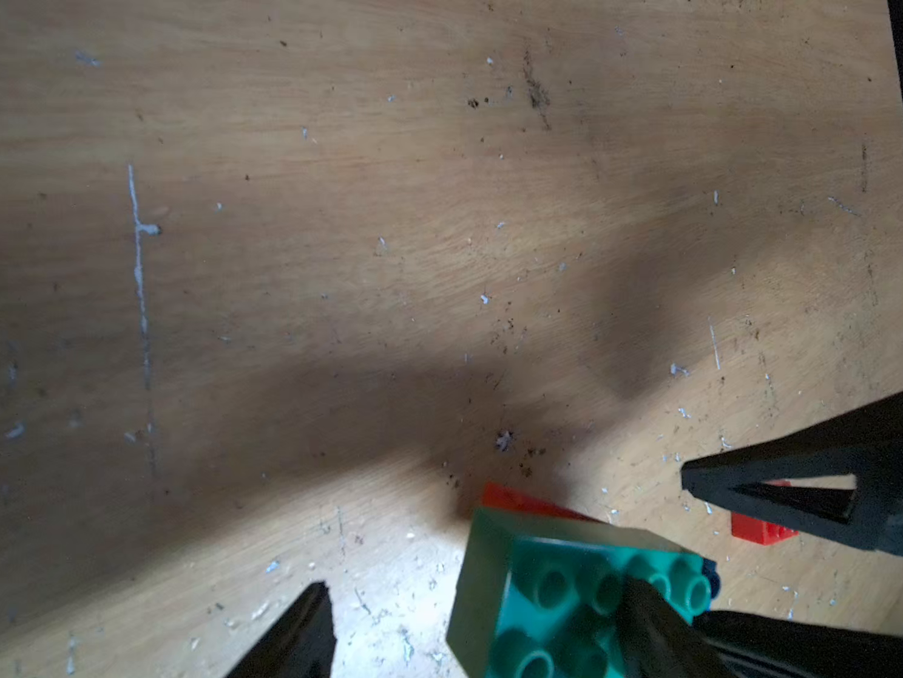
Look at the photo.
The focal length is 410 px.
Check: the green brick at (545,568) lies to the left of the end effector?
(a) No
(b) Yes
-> (a) No
